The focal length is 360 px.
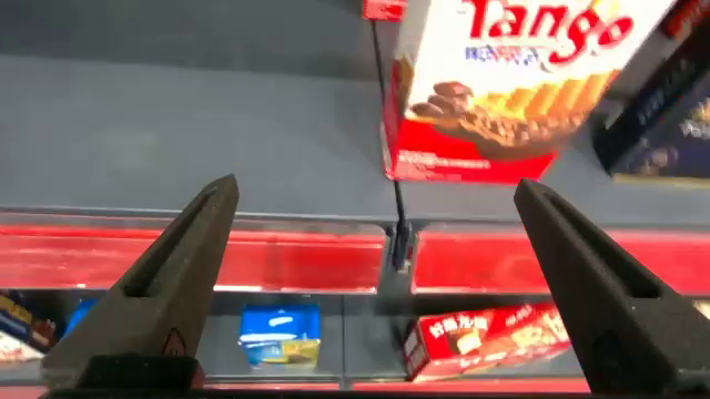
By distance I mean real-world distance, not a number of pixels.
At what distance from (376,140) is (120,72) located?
207 millimetres

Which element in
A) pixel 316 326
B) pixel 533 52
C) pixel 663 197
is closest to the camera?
pixel 533 52

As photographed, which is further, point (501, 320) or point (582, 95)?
point (501, 320)

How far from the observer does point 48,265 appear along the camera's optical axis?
0.204 m

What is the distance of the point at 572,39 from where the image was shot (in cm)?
16.2

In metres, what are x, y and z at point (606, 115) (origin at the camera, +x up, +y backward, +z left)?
(0.069, -0.301, -0.212)

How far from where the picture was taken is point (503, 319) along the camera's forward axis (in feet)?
1.673

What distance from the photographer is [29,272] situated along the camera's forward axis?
0.206 metres

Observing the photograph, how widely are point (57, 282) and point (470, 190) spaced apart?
25.7cm

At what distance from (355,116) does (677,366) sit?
0.237 m

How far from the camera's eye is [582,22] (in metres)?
0.156

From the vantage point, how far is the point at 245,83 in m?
0.287

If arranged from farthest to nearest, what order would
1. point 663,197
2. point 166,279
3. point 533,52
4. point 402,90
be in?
1. point 663,197
2. point 402,90
3. point 533,52
4. point 166,279

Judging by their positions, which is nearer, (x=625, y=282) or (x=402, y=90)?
(x=625, y=282)

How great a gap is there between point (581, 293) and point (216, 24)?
35.8cm

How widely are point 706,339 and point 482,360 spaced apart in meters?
0.490

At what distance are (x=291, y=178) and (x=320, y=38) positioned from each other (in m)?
0.174

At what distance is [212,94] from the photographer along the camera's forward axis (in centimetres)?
27.4

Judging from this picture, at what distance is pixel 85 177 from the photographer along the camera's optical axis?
8.52 inches

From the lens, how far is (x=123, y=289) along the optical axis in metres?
0.076

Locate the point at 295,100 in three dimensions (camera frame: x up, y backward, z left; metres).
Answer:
(0.076, -0.279, 0.044)

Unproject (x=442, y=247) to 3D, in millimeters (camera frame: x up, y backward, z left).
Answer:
(-30, -218, -53)

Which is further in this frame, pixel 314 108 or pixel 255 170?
pixel 314 108
